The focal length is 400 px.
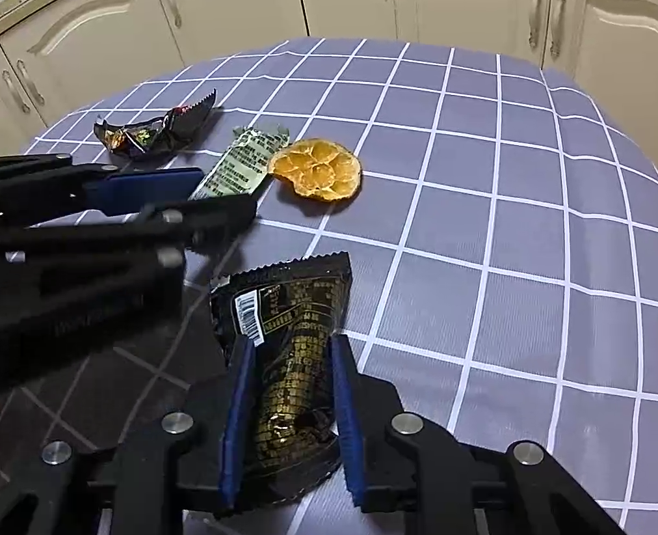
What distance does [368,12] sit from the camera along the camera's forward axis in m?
0.898

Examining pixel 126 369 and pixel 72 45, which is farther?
pixel 72 45

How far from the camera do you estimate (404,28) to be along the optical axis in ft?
2.780

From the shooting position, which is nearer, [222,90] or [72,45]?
[222,90]

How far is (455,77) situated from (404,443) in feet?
0.719

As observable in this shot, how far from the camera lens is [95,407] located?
12.6cm

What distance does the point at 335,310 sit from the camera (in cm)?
13.1

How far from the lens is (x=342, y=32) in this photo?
103.5 cm

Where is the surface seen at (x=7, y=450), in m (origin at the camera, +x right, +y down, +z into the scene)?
(-0.132, 0.080, 0.115)

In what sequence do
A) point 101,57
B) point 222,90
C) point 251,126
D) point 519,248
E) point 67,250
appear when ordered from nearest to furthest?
point 67,250 < point 519,248 < point 251,126 < point 222,90 < point 101,57

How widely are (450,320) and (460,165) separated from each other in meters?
0.080

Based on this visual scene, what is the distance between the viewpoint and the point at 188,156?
20.7cm

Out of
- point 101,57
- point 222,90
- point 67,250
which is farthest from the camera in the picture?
point 101,57

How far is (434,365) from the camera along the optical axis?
12.5 cm

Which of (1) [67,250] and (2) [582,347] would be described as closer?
(1) [67,250]

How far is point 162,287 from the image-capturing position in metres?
0.090

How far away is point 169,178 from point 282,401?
0.365 ft

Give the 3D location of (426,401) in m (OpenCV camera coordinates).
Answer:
(0.031, 0.042, 0.118)

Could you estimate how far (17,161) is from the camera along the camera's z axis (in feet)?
0.433

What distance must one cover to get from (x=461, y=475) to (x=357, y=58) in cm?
25.7

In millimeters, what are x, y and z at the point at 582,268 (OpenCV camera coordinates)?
(100, 1, 135)

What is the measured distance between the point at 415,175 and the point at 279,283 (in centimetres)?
8.2

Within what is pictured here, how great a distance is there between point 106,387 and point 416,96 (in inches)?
8.38
